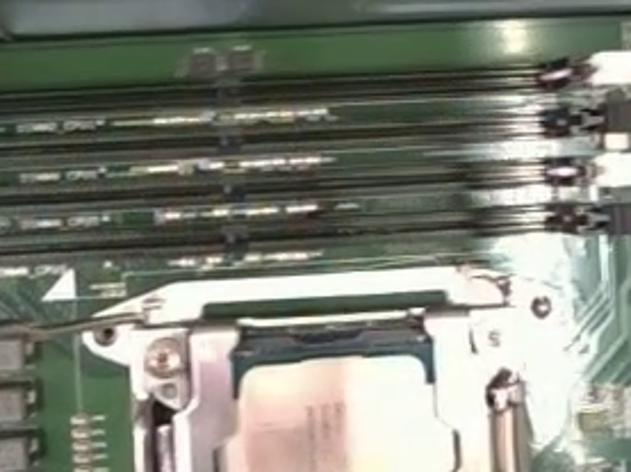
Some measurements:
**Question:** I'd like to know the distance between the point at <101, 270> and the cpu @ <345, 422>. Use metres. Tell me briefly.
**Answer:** Roughly 0.060 m in a straight line.

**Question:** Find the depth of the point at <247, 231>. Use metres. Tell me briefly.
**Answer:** I'd say 0.192 m.

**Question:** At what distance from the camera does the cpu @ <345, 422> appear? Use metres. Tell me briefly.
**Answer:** 0.191 m.

